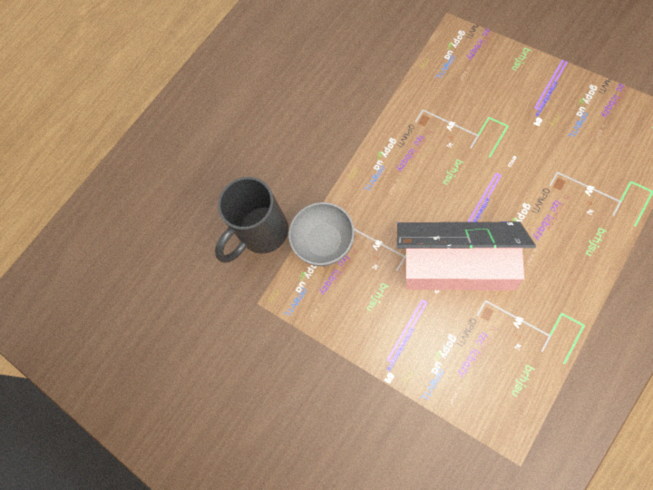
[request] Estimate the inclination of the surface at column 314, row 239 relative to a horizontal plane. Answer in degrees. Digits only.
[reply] 0
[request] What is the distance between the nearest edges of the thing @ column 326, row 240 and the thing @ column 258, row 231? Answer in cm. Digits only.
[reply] 0.9
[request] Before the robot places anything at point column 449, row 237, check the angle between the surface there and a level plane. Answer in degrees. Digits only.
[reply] 53
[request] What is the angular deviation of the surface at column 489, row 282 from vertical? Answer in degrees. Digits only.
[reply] 1
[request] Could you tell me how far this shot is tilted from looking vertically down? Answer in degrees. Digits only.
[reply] 19
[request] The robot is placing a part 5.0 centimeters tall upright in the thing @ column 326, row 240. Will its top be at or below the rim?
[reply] No.
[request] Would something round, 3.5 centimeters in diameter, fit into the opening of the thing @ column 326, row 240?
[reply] Yes.
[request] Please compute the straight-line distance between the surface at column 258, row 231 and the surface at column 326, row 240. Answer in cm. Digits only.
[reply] 10.2
